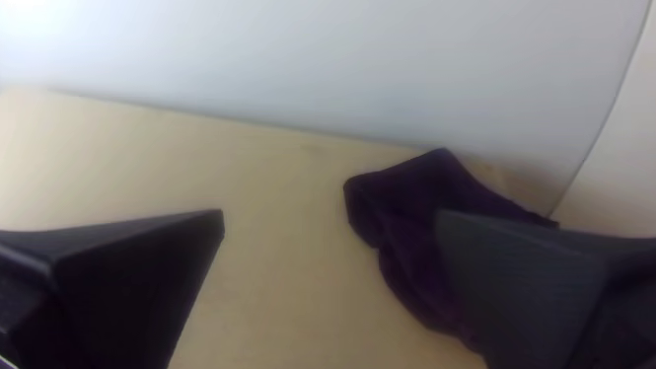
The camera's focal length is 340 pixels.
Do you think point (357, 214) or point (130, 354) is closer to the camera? point (130, 354)
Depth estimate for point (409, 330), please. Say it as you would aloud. three hundred twenty-nine millimetres
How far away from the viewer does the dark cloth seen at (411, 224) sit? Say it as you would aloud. three hundred eighty-eight millimetres
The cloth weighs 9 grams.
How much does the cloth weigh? The cloth weighs 9 grams.
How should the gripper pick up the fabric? Pinch a raised fold between the jaws and lift it slowly.
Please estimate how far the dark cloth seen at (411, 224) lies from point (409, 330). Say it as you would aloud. one hundred twenty-four millimetres
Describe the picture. A crumpled dark purple cloth lies on a pale beige surface by a white wall, with two dark gripper fingers in the foreground.
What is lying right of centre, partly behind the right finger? A dark purple cloth
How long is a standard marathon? About 42.2 kilometres
